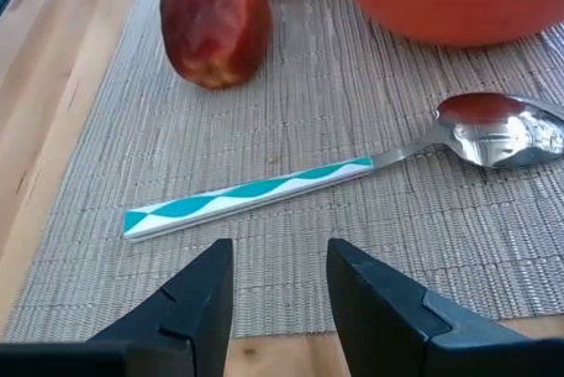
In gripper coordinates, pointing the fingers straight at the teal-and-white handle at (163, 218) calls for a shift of 5.2 cm to the left and 2.2 cm down.
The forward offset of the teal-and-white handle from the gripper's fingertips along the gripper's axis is 7.7 cm.
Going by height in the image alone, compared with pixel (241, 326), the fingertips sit higher.
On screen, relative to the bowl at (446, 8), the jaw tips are lower.
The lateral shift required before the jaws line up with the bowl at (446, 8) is 6.9 cm to the right.
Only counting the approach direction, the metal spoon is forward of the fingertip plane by 6.2 cm.
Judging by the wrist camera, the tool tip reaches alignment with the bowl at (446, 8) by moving up.
